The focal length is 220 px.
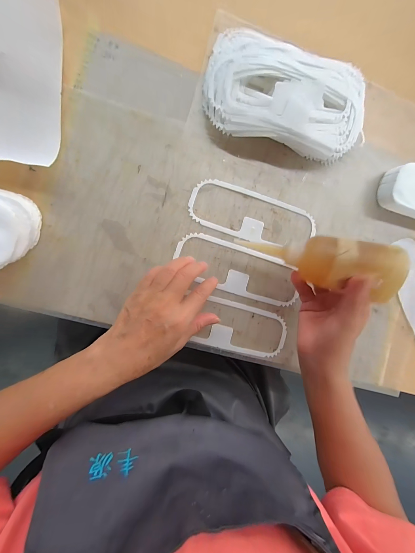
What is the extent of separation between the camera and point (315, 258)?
0.249 m

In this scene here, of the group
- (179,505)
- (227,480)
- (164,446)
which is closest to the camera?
(179,505)

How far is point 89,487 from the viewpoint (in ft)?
0.570

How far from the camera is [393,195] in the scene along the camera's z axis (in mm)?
327

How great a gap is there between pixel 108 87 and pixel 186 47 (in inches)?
4.74

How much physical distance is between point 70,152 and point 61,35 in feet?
0.450

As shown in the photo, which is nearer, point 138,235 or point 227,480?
point 227,480

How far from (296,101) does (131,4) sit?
0.254m

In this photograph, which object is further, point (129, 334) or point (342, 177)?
point (342, 177)

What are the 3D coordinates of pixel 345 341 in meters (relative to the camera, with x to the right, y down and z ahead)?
(0.154, 0.073, 0.249)

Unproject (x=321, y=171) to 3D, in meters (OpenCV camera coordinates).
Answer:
(0.172, -0.159, 0.337)

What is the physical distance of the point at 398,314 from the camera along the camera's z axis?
0.363 meters

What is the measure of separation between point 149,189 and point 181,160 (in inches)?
2.40

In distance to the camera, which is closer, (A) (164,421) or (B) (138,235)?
(A) (164,421)

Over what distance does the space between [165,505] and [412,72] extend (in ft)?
2.095

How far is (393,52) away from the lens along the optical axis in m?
0.349

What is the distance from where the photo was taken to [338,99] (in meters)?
0.289

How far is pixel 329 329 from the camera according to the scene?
257 mm

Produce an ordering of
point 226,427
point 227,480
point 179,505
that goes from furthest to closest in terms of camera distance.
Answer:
point 226,427
point 227,480
point 179,505

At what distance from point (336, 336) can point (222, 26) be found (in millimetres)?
428

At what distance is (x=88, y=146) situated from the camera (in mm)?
289

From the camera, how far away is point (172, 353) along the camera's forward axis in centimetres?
25.3

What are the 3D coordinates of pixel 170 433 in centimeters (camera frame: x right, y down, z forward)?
(-3.7, 15.7, 22.3)
